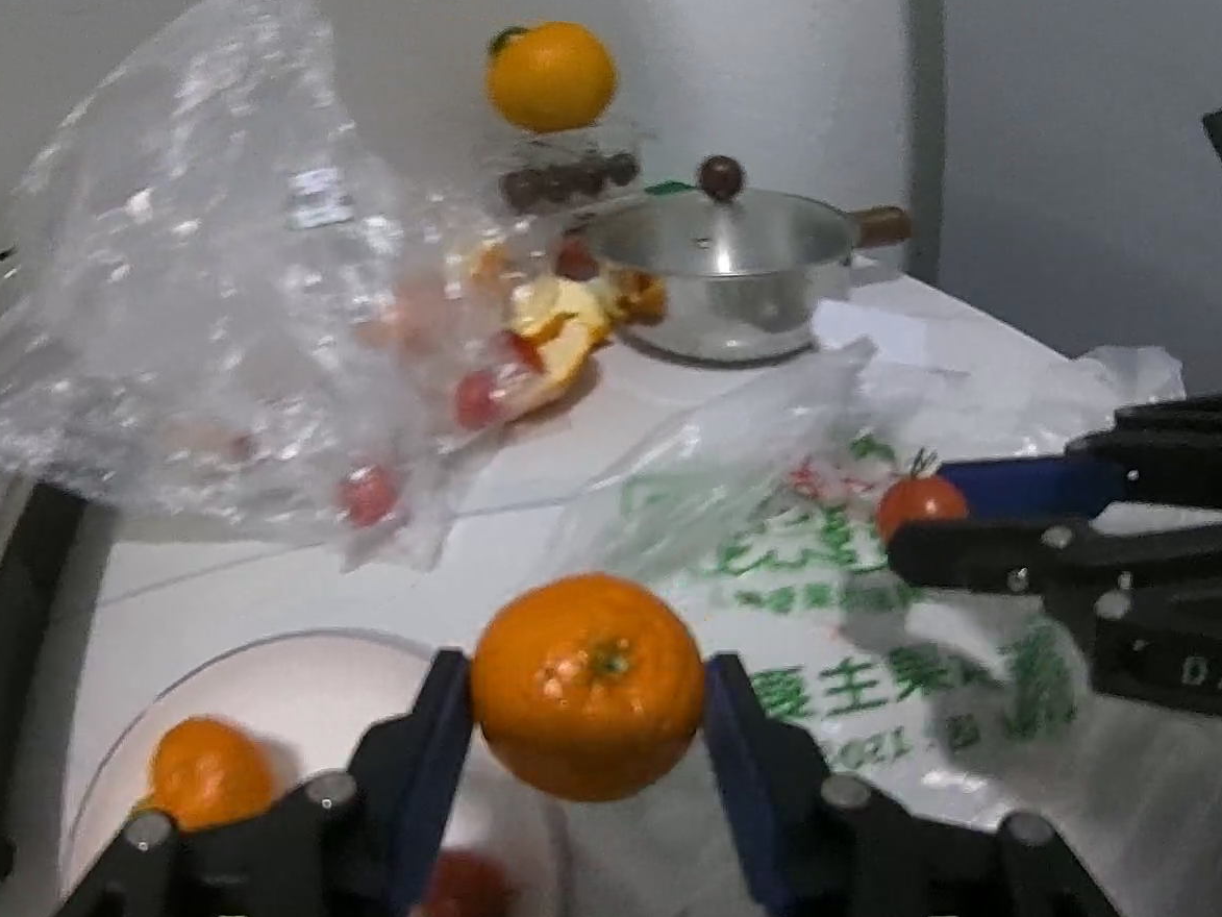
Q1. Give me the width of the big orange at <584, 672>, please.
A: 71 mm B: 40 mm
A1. B

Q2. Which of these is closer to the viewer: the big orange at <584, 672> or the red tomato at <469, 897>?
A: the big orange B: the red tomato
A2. A

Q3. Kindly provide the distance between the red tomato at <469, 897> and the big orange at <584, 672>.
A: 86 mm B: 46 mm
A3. A

